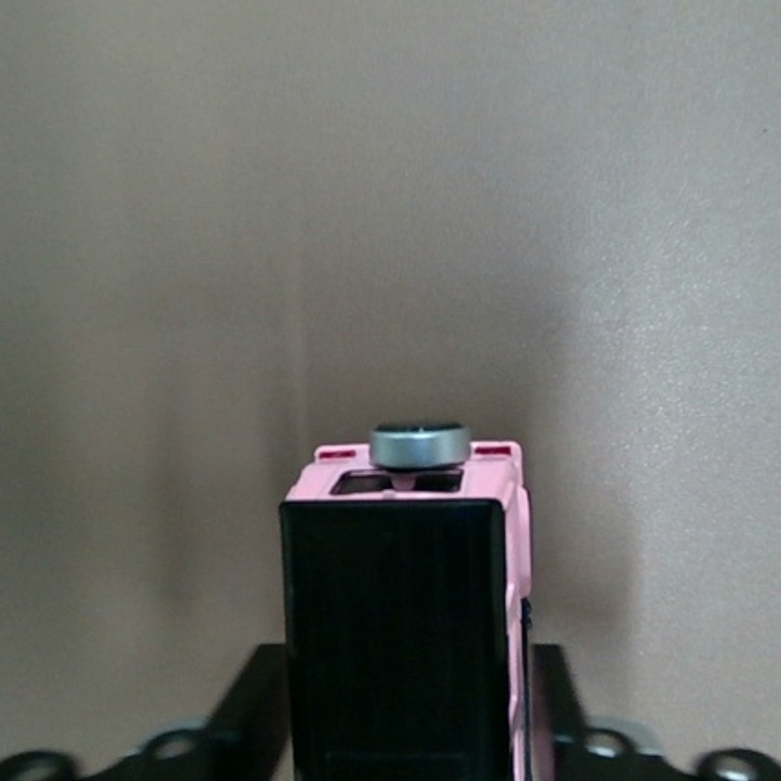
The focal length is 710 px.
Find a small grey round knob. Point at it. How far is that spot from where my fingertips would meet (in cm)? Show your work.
Where the fingertips would meet: at (408, 678), depth ≈ 16.4 cm
Small grey round knob: at (400, 444), depth ≈ 13.9 cm
Ahead = object depth − fingertip depth = 13.9 − 16.4 = -2.5 cm
Right of the fingertips ≈ 0.0 cm
Down from the fingertips ≈ -5.6 cm
Distance = √(ahead² + right² + down²) = √((-2.5)² + 0.0² + (-5.6)²) = 6.1 cm
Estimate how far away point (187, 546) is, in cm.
17.6
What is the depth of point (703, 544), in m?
0.163
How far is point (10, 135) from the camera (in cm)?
17.2
